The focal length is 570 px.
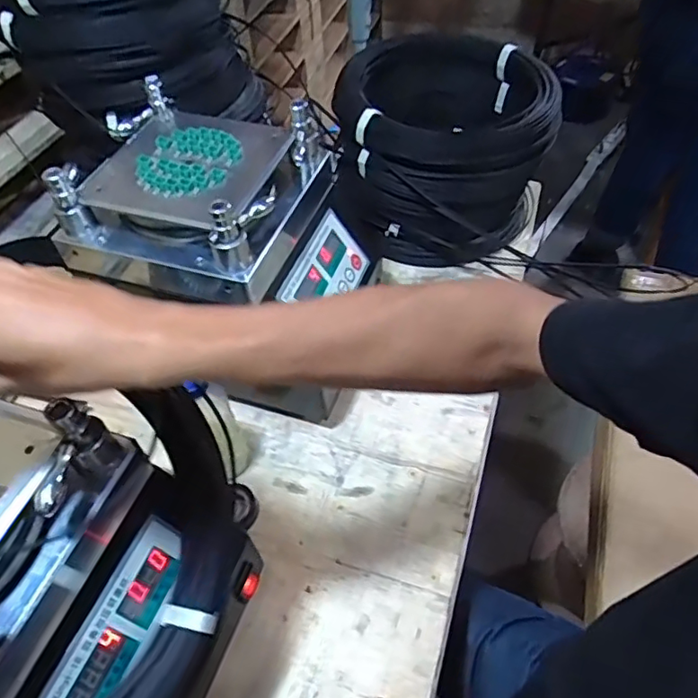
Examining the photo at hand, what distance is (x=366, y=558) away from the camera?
1.959 ft

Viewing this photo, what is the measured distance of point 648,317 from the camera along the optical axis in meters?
0.311

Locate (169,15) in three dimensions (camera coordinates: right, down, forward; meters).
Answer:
(-0.230, -0.426, 0.745)

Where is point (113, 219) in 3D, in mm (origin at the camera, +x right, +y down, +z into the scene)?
(-237, -130, 584)

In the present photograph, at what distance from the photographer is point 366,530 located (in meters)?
0.616

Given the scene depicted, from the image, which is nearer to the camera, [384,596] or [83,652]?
[83,652]

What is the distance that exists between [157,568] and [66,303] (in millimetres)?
245

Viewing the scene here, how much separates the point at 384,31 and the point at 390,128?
2.098 metres

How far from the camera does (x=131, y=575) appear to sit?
1.410 ft

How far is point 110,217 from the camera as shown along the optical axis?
58.6 centimetres

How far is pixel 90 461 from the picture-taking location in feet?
1.339

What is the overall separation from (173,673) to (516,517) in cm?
111.6

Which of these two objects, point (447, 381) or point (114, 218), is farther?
point (114, 218)

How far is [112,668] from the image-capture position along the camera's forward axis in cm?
40.6

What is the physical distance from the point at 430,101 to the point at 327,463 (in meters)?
0.621

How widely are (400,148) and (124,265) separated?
0.375 m

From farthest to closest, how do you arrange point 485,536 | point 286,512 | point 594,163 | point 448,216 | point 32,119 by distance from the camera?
point 594,163 > point 485,536 > point 32,119 > point 448,216 > point 286,512

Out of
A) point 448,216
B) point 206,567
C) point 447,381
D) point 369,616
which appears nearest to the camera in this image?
point 447,381

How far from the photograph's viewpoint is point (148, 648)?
1.339 ft

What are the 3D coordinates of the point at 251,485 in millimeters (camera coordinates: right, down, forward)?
(-111, 157, 653)

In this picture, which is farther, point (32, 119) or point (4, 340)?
point (32, 119)

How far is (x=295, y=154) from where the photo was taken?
0.586 metres

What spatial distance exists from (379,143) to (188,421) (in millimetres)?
485
